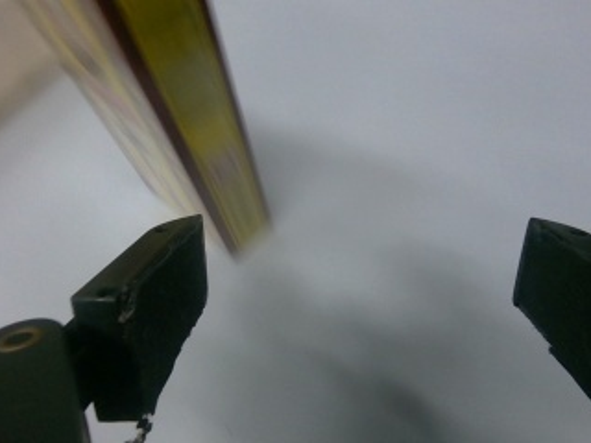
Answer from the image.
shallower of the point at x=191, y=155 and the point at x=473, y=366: the point at x=191, y=155
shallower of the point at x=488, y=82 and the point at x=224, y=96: the point at x=224, y=96
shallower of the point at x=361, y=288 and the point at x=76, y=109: the point at x=361, y=288
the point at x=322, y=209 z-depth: 18 centimeters
